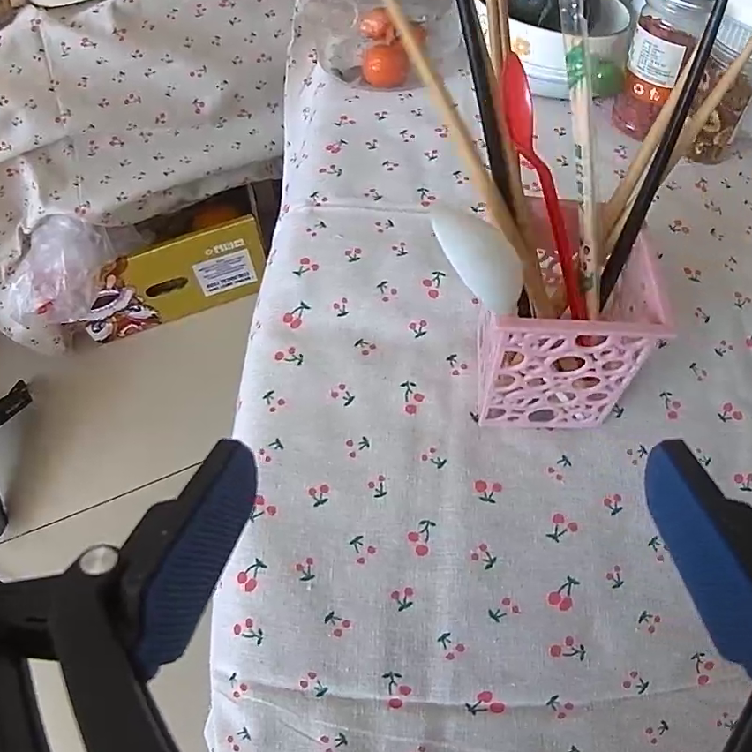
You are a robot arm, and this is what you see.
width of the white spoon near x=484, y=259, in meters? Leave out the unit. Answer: 0.022
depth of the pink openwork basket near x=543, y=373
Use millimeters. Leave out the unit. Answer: 238
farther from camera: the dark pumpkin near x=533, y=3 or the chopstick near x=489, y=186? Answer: dark pumpkin
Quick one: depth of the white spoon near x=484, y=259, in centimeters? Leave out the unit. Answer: 19.3
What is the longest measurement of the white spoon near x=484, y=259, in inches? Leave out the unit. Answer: 1.8
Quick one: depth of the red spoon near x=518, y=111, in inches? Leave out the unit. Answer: 8.2
